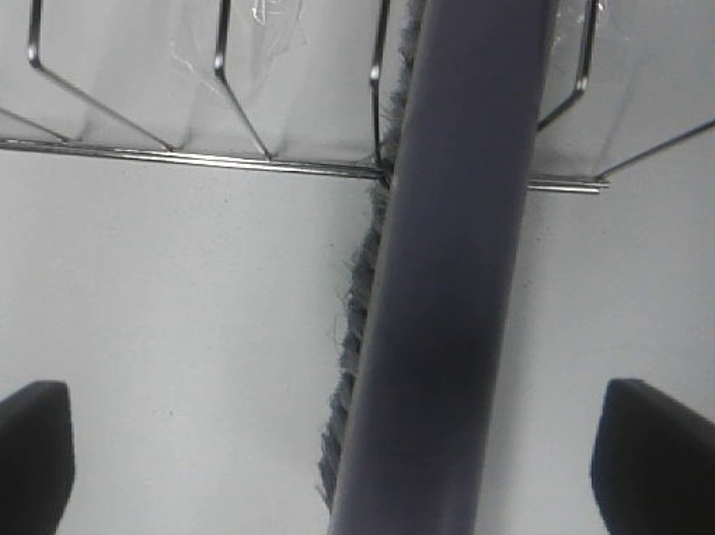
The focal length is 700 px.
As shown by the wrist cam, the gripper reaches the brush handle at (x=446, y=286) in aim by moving up.
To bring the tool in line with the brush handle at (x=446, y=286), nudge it right.
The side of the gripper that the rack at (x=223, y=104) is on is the left.
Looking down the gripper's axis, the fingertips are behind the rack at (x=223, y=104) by 15.6 centimeters.
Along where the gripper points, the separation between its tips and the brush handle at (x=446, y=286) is 3.3 centimeters.
